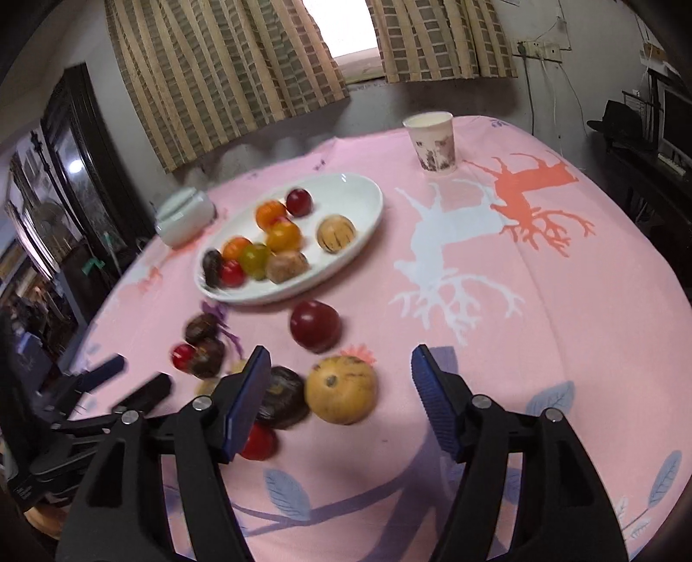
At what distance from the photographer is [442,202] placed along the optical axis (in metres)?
0.29

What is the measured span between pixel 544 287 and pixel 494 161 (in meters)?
0.25

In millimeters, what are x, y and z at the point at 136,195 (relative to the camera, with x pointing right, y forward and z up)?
(-1248, 1193, 531)

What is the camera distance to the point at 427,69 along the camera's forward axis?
62.0 cm

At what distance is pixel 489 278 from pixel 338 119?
0.95 m

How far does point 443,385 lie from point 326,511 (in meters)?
0.12

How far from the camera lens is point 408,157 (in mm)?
405

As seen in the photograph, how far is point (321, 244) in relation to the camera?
27.3cm

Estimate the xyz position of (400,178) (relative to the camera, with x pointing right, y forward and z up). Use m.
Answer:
(0.085, 0.366, 0.154)

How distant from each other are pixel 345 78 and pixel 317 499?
3.604 feet

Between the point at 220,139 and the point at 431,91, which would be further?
the point at 220,139

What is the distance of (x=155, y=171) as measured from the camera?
1087 millimetres

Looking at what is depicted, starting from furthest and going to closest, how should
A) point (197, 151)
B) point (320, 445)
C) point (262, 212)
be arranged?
point (197, 151) > point (262, 212) > point (320, 445)

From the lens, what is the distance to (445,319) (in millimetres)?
190

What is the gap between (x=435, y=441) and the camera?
0.436ft

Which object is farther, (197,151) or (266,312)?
(197,151)

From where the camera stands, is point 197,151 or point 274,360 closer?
point 274,360

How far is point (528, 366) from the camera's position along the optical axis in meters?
0.14

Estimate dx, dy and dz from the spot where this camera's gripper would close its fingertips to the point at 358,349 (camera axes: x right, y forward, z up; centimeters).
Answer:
(1.1, 7.0, -1.4)

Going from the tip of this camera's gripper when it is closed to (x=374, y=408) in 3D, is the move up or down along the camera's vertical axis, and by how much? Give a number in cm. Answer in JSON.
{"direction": "down", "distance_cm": 4.7}

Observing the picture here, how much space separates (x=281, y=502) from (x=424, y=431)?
0.11 m

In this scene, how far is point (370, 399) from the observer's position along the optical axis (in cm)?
14.9

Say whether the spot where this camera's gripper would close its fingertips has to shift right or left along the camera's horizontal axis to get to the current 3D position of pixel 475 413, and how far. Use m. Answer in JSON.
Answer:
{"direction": "right", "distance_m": 0.041}

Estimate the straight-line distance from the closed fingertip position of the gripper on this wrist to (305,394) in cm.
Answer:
5.4

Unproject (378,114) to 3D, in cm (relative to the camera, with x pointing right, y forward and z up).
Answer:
(13.7, 86.0, 63.7)

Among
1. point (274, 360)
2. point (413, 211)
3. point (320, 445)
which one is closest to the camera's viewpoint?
point (320, 445)

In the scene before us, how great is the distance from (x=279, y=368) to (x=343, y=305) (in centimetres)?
8.0
